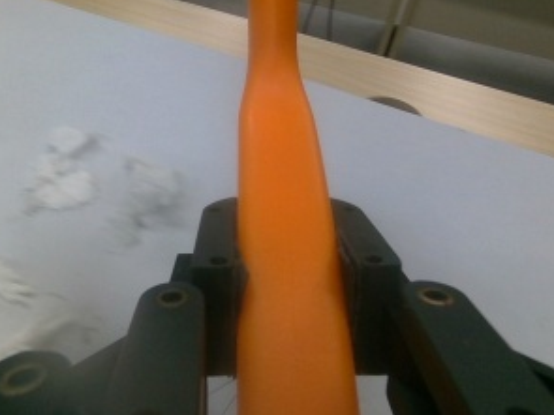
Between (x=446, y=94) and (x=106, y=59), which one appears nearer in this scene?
(x=106, y=59)

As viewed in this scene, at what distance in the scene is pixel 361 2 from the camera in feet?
4.194

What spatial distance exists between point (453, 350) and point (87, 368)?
0.179 feet

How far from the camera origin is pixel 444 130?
281 millimetres

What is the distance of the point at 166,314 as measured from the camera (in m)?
0.065

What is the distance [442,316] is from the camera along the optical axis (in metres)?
0.066

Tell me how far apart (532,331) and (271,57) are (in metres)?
0.175

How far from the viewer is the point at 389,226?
0.220 m

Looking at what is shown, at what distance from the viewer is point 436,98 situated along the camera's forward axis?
0.338 meters

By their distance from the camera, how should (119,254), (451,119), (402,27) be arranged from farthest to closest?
(402,27)
(451,119)
(119,254)

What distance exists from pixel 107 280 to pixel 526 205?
0.229 meters

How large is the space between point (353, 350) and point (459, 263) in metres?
0.151

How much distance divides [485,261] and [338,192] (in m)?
0.080

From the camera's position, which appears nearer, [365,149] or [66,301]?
[66,301]

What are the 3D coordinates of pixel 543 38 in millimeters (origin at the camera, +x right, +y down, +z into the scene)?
(742, -473, 1203)

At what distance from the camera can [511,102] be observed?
13.58 inches

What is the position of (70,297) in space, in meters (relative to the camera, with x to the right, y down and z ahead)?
(-0.091, 0.040, 0.172)

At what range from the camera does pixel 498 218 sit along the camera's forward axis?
0.233m

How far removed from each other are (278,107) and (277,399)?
0.186 ft

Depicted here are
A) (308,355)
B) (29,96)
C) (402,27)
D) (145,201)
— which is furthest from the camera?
(402,27)

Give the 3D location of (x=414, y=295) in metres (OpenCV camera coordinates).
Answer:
(0.023, 0.015, 0.072)

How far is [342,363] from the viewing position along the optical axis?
73mm

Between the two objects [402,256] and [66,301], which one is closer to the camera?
[66,301]
